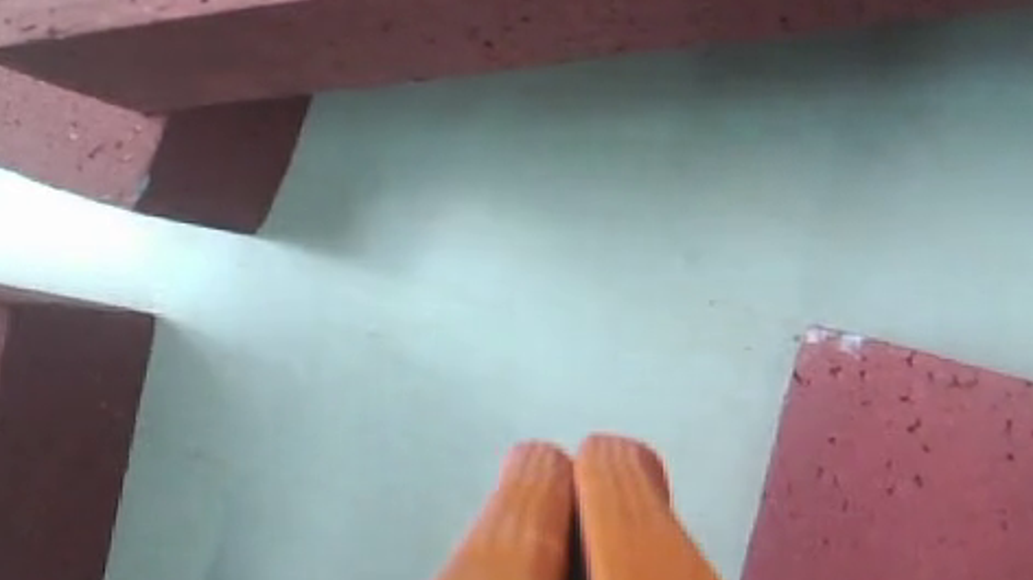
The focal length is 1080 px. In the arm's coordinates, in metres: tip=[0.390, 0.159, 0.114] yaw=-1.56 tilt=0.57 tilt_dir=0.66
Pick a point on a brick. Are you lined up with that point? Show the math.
Brick: pixel (14, 388)
Going straight down, the gripper lands at: (779, 428)
Gap right in the image ≈ -0.167 m
Gap up in the image ≈ 0.005 m
Image right, in the arm's axes = (cos(yaw), sin(yaw)) = (cos(-1.56), sin(-1.56)) = (0.011, -1.000)
Image up, in the arm's axes = (-sin(yaw), cos(yaw)) = (1.000, 0.011)
Move = gap right × image right + gap up × image up = -0.167 × (0.011, -1.000) + 0.005 × (1.000, 0.011) = (0.003, 0.167) m
Target = tip + move = (0.390, 0.159) + (0.003, 0.167) = (0.393, 0.326) m
Length of the move = √(0.003² + 0.167²) = 0.167 m
Lined up (within 0.02 m)? 0.167 ≥ 0.02, so no
